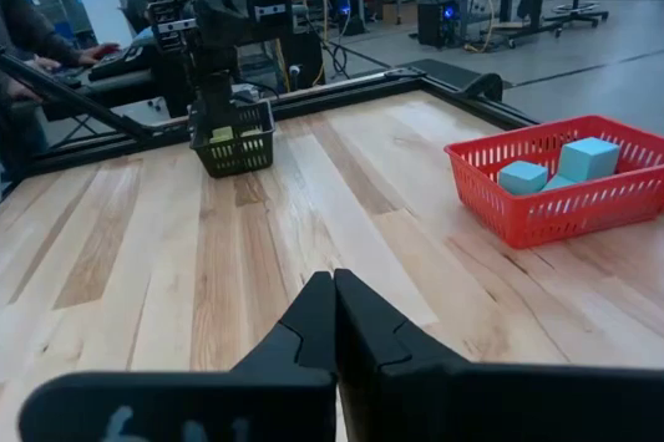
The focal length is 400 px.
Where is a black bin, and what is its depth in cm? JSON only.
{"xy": [242, 155], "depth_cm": 53.2}
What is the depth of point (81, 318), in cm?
34.7
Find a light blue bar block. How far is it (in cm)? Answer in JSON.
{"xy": [522, 176], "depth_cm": 35.3}
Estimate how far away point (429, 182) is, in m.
0.439
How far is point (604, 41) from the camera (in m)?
3.735
